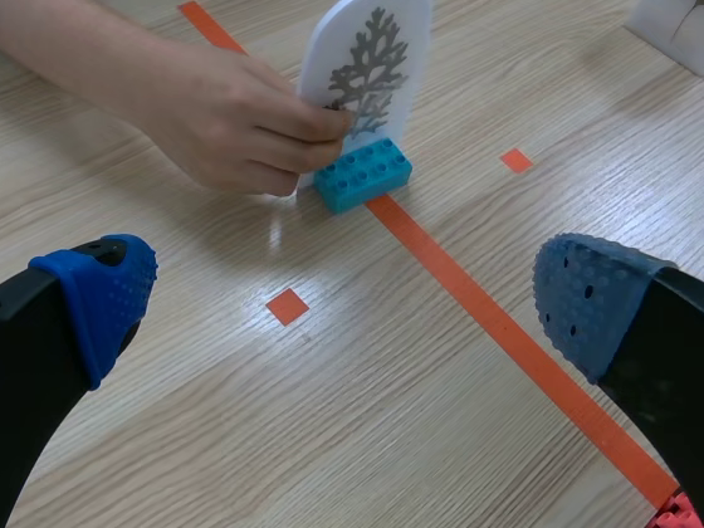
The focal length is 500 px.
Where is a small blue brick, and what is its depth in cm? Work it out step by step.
Location: (372, 170)
Opposite edges: (321, 193), (403, 156)
Apparent size = √((403 - 321)² + (193 - 156)²) = 90 px
True size ≈ 6.5 cm
Distance from the camera = focal length × true size / apparent size = 500 × 6.5 / 90 = 36.1 cm
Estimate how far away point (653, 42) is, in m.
0.465
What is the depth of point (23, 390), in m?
0.078
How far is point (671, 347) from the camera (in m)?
0.077
